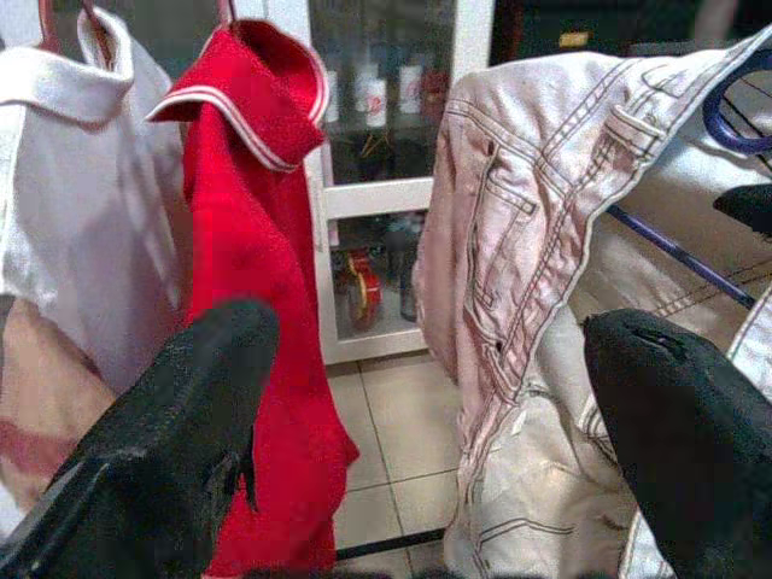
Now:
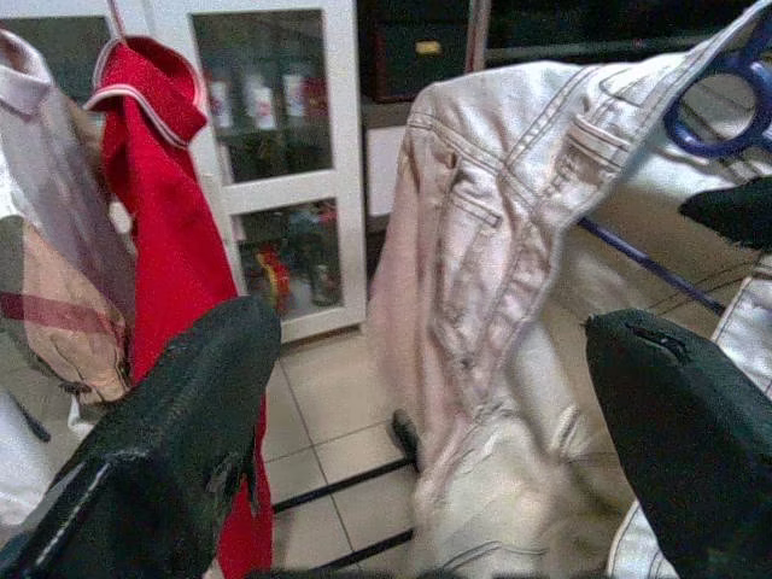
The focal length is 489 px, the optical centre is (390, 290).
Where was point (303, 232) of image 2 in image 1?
[400, 240]
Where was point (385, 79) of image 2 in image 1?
hidden
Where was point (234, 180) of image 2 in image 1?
[335, 181]
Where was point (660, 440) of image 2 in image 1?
on the gripper
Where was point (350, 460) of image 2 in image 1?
[434, 508]
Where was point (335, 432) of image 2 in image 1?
[419, 471]
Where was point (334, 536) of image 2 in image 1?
out of view
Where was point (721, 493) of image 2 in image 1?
on the gripper
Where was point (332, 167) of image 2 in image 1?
hidden
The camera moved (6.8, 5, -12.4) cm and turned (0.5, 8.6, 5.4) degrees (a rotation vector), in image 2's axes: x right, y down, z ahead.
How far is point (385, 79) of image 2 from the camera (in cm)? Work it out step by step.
In image 1: hidden, so can't triangulate
Depth by eye: about 106.3 cm
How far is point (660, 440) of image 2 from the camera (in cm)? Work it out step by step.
In image 1: it moves with the camera, so can't triangulate
Depth by eye: about 7.5 cm
